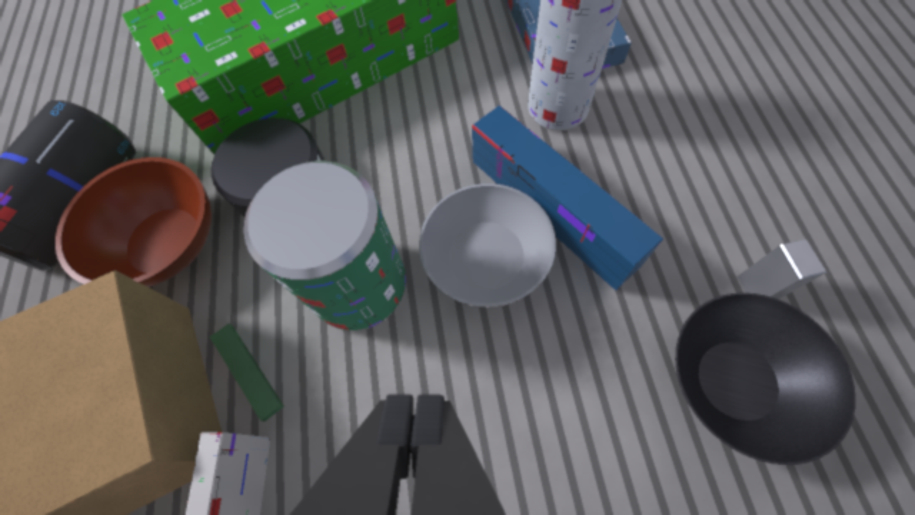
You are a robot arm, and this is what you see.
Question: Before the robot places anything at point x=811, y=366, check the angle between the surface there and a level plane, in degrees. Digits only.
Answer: 48

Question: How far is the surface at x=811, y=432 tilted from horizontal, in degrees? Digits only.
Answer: 51

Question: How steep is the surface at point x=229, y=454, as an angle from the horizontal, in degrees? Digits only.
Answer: 90

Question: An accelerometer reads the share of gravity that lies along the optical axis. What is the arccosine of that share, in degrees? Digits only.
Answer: 24

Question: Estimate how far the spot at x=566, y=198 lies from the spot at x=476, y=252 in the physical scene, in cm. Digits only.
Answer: 7.8

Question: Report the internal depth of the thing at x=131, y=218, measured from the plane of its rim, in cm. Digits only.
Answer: 3.6

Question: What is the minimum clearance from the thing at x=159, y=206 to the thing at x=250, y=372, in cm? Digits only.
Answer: 5.1

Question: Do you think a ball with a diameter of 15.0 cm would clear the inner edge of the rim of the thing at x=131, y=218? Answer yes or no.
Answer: No

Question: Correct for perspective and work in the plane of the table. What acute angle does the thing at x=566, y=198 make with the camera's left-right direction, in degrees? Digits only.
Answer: 49

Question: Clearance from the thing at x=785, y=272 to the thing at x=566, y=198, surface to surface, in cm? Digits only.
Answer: 6.8

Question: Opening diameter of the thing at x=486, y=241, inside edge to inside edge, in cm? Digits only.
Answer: 9.2

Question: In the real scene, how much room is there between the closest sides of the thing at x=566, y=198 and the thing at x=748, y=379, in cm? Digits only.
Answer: 4.4

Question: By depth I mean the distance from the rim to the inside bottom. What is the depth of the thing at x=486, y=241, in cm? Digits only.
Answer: 2.3

